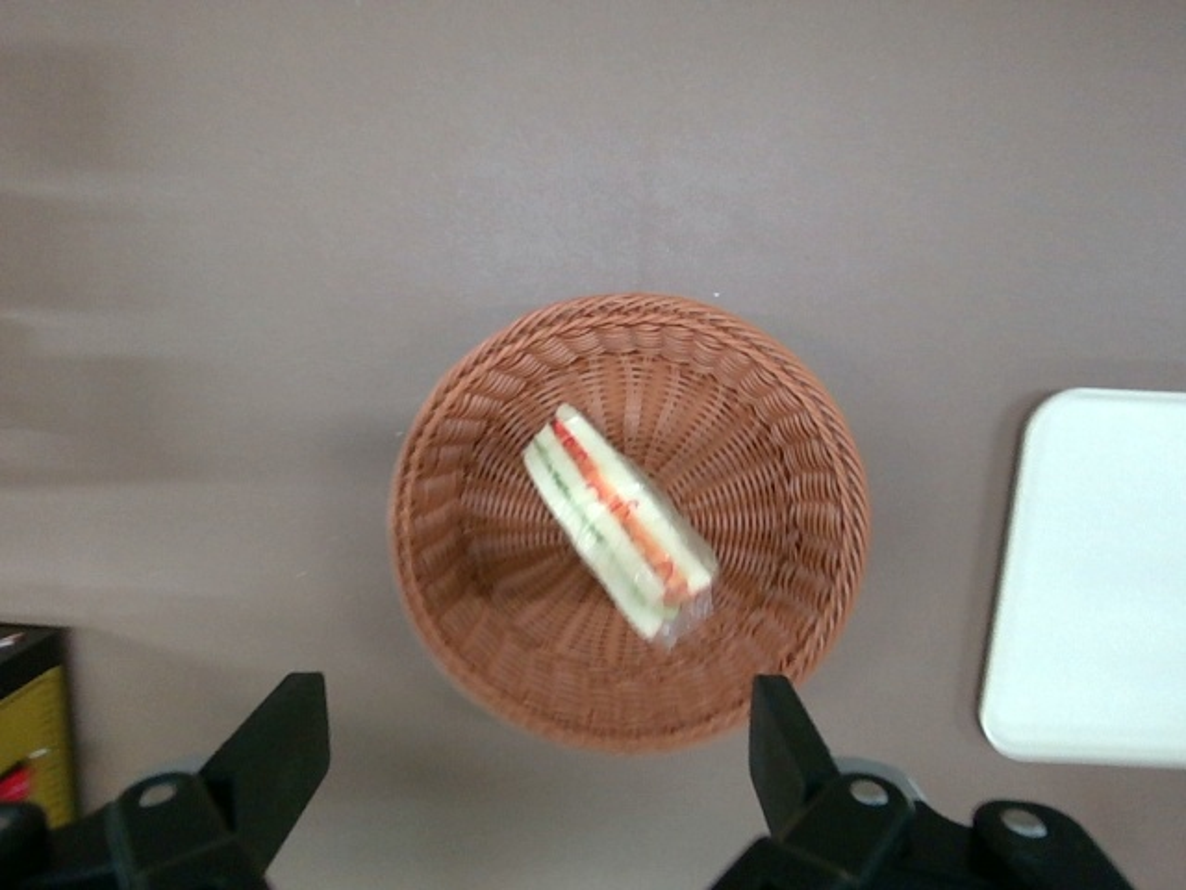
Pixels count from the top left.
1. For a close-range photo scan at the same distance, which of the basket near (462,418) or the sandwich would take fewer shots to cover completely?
the sandwich
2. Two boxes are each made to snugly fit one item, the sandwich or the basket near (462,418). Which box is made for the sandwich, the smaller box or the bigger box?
the smaller box
